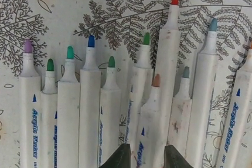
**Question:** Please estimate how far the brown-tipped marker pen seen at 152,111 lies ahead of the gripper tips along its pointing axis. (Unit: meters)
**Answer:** 0.022 m

